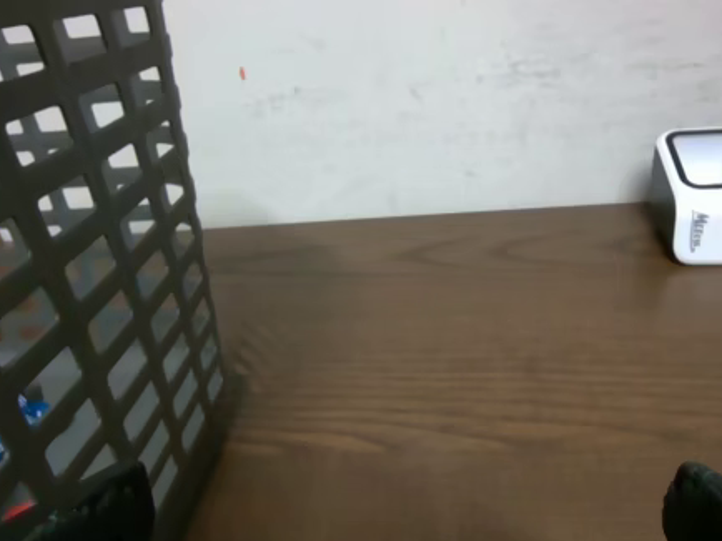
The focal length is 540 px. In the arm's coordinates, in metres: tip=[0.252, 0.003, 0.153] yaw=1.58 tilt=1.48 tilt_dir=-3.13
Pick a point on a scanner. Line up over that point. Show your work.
Scanner: pixel (719, 198)
Spot straight below the gripper: below the picture
Offset right in the picture ≈ 0.251 m
Offset up in the picture ≈ 0.358 m
Picture right, in the arm's axes = (cos(yaw), sin(yaw)) = (cos(1.58), sin(1.58)) = (-0.009, 1.000)
Picture up, in the arm's axes = (-sin(yaw), cos(yaw)) = (-1.000, -0.009)
Move = offset right × picture right + offset up × picture up = 0.251 × (-0.009, 1.000) + 0.358 × (-1.000, -0.009) = (-0.360, 0.248) m
Target = tip + move = (0.252, 0.003) + (-0.360, 0.248) = (-0.108, 0.251) m
Length of the move = √((-0.360)² + 0.248²) = 0.437 m
Lined up before the move (within 0.02 m)? 0.437 ≥ 0.02, so no
